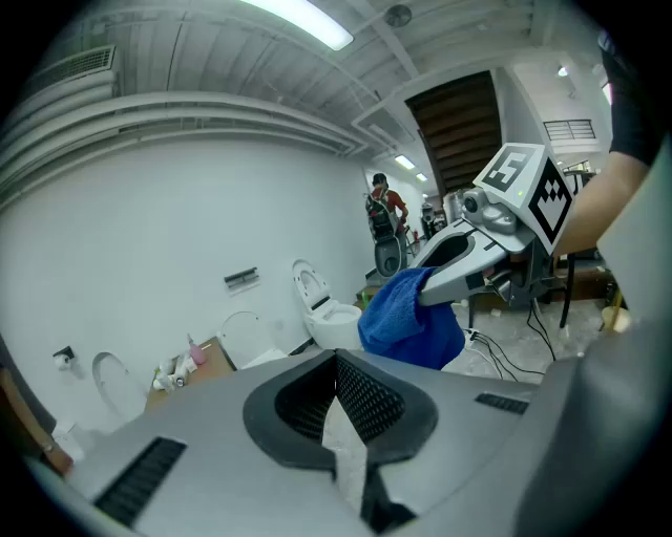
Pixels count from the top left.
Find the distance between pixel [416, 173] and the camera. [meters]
4.45 meters

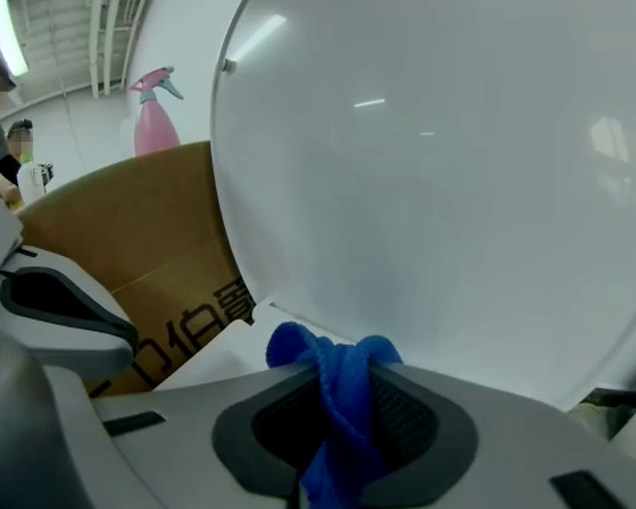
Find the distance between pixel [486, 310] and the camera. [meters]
0.08 meters

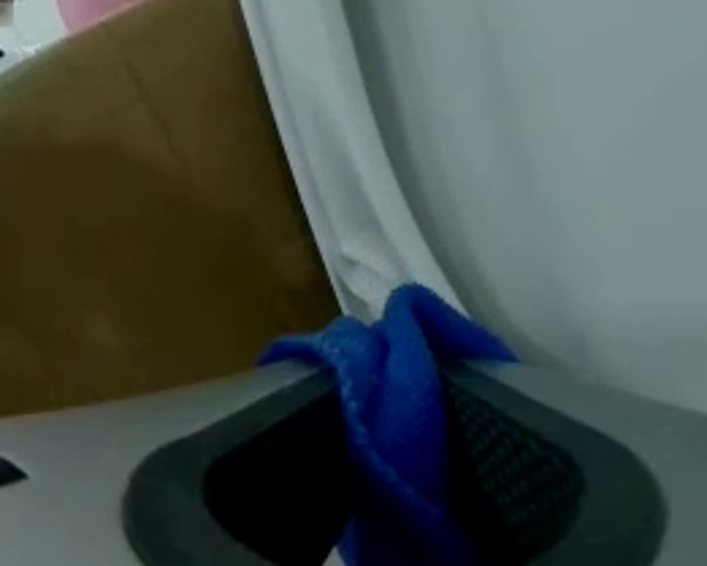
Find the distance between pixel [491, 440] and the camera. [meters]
0.09 meters

